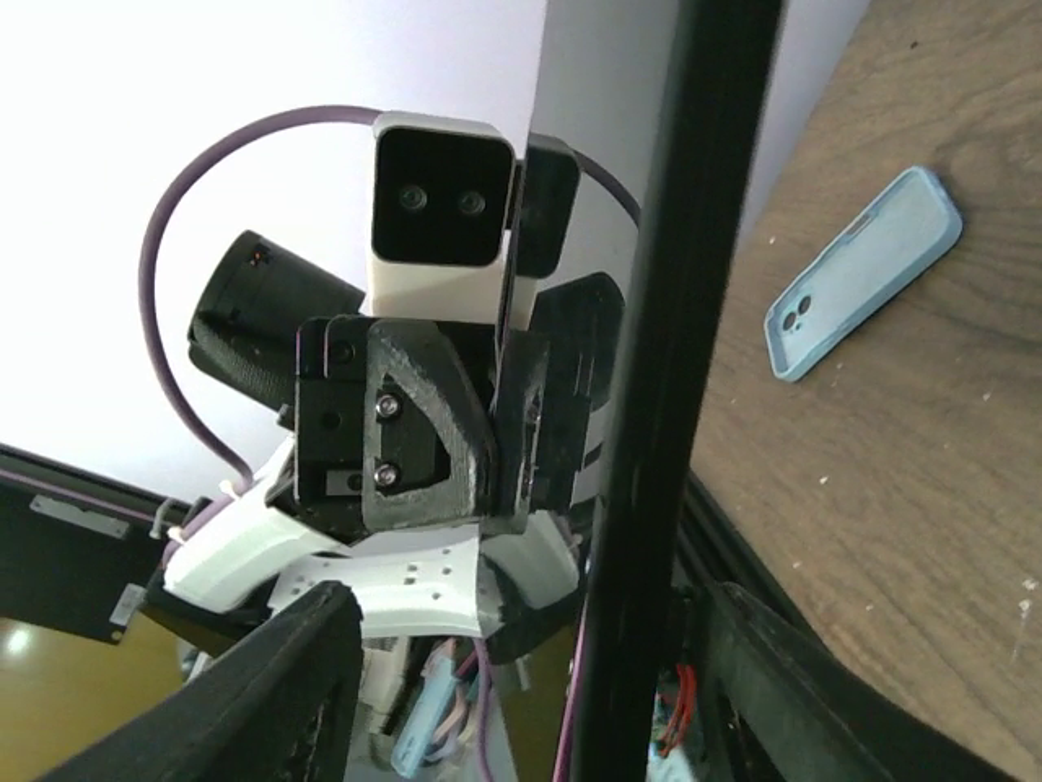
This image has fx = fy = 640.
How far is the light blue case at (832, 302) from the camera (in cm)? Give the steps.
Actual size ~ 15.4 cm
Edge pixels: (771, 364), (945, 190)
Size in the image = sqrt((945 - 771)**2 + (364 - 190)**2) = 246 px
Distance from the camera = focal length * actual size / size in the image = 640 * 15.4 / 246 = 40.1 cm
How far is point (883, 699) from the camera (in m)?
0.061
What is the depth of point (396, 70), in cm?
58.5
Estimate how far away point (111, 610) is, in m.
0.815
